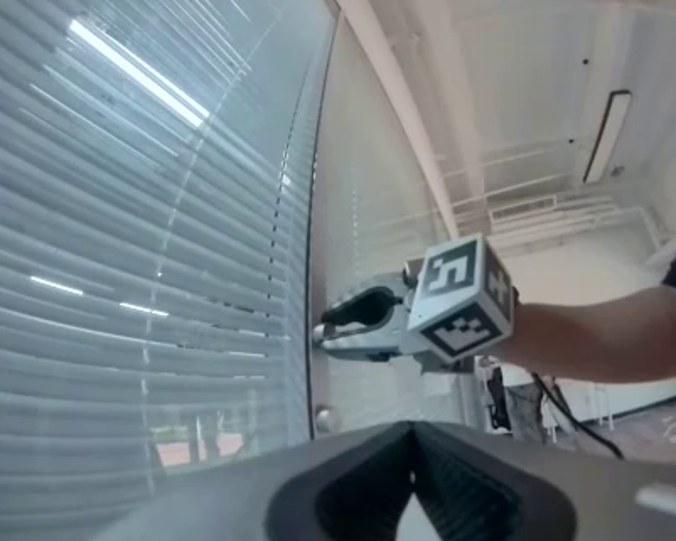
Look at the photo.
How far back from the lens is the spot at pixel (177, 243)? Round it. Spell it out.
Twenty-two centimetres.
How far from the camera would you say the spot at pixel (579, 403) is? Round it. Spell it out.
One hundred eighty centimetres.
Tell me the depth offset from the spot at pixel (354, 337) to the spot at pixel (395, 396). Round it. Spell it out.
Nineteen centimetres.
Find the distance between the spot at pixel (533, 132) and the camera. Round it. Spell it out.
One hundred ninety-four centimetres.
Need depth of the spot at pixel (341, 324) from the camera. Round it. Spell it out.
Thirty centimetres.
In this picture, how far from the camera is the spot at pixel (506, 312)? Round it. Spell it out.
Sixteen centimetres.
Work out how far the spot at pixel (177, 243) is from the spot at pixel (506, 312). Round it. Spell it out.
Twenty-eight centimetres.
